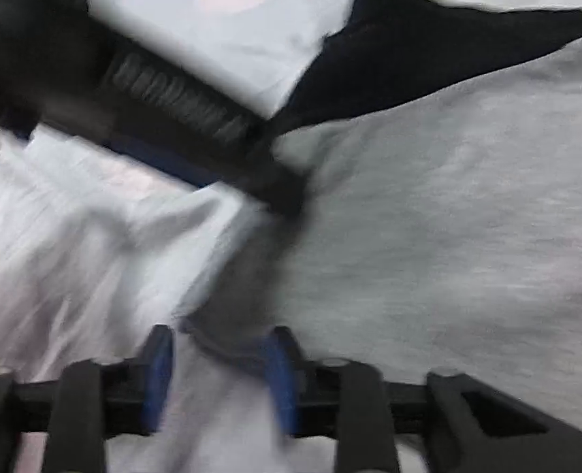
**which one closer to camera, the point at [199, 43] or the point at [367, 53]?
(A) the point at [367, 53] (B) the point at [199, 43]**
(A)

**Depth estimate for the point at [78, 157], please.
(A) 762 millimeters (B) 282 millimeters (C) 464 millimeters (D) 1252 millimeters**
(B)

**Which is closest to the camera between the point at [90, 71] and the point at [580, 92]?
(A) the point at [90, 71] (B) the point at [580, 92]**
(A)

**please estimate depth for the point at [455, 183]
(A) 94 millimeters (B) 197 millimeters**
(B)

